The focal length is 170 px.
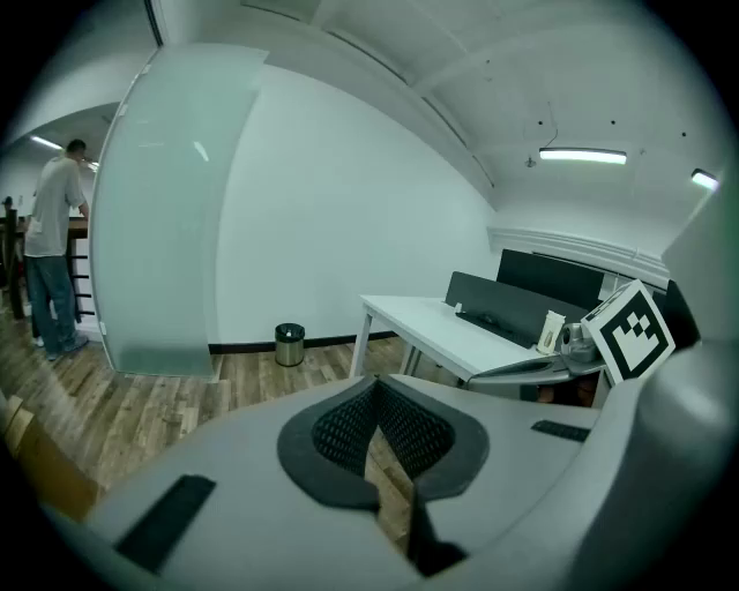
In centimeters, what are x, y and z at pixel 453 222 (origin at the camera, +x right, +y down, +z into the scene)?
(119.2, -105.9, 234.1)

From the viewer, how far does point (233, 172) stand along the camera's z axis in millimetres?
892

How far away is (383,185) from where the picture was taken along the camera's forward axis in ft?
5.20

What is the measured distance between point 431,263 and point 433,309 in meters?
1.44

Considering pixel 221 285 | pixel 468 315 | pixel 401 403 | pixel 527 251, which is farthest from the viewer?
pixel 527 251

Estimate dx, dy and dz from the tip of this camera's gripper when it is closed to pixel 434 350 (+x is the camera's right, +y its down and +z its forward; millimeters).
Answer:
(215, 151, 479)

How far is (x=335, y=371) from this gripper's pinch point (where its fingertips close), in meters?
1.47

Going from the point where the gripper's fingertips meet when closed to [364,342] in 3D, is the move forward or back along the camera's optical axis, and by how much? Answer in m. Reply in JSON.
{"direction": "forward", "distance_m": 0.895}

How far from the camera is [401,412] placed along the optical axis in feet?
0.27

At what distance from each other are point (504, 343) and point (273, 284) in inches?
61.76

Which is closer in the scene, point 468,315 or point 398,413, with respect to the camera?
point 398,413

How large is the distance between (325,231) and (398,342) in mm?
1565

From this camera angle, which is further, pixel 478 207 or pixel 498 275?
pixel 478 207

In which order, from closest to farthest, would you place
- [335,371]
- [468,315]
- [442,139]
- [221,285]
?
1. [468,315]
2. [221,285]
3. [335,371]
4. [442,139]

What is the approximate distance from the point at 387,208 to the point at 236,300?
162.6cm

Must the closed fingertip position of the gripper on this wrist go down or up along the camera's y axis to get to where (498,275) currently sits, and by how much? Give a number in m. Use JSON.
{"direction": "up", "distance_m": 0.170}

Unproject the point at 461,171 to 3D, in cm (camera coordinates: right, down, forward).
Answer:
(137.0, -189.3, 219.9)

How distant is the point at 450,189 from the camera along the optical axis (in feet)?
7.05

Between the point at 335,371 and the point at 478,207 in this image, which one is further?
the point at 478,207

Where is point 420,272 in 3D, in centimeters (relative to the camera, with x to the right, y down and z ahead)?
(63.0, -27.0, 222.0)

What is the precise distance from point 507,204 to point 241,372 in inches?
192.17

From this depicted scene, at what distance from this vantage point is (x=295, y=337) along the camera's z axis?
1270 mm

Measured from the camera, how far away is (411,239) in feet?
6.49

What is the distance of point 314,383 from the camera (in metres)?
1.20

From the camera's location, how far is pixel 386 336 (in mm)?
2188

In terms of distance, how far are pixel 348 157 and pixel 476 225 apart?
8.341 feet

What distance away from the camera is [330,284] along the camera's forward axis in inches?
62.58
